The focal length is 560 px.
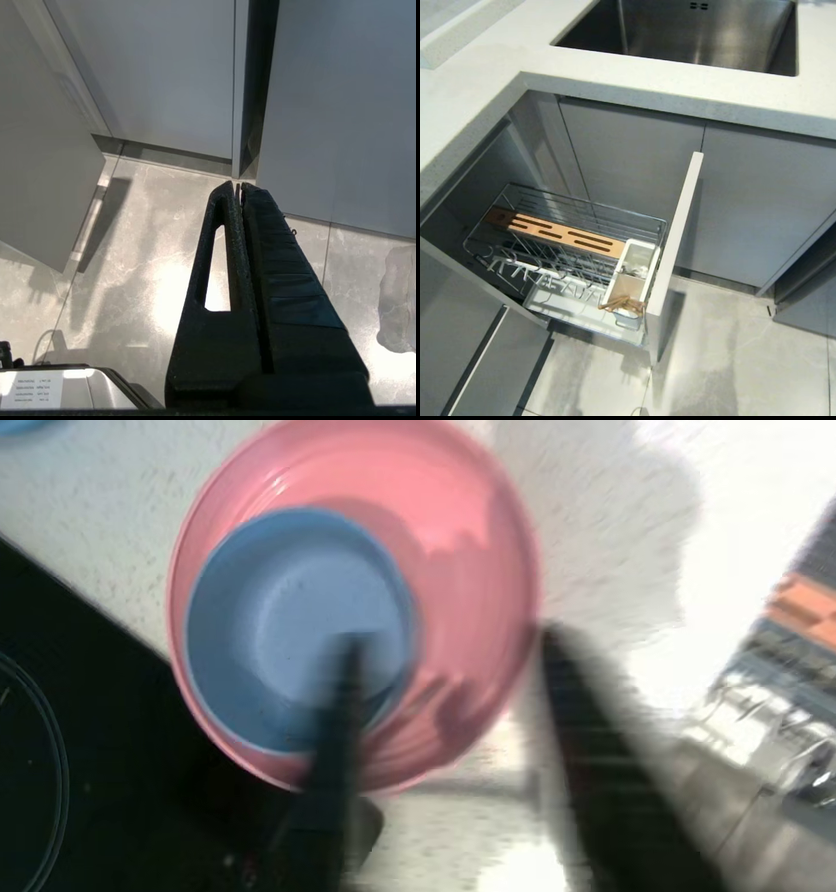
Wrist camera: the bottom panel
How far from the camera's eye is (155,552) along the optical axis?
12.81 inches

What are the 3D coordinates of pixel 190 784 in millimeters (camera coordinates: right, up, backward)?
(-131, -73, -311)

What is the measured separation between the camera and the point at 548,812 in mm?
267

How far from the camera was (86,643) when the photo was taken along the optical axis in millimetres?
331

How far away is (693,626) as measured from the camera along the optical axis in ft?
0.79

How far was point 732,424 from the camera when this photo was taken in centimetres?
24.3

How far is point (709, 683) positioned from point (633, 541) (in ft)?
0.23

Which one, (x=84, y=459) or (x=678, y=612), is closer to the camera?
(x=678, y=612)

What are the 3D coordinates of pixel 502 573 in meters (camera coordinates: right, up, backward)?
(0.038, 0.038, -0.256)

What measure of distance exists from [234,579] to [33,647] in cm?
16.7

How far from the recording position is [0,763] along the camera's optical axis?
1.124 ft

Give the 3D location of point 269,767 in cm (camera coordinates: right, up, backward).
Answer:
(-7.4, -5.4, -27.0)

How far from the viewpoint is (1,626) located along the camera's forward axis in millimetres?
346

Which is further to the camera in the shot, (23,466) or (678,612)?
(23,466)

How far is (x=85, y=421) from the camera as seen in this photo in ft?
1.12

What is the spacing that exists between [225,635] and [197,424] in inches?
5.22

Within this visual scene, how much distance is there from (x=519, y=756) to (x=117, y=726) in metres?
0.23

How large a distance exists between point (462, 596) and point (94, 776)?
0.25 metres

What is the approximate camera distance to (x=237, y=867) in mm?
301

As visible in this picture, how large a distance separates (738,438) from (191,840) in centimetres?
33.7
